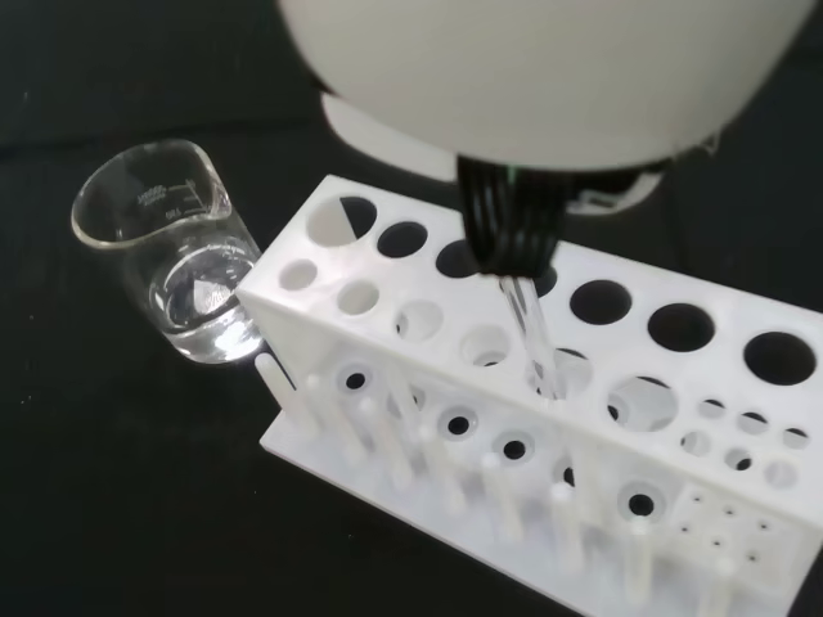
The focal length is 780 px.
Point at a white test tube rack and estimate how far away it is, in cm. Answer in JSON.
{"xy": [425, 372], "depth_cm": 28.5}
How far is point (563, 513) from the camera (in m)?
0.267
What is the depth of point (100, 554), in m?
0.367
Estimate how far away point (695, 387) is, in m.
0.253
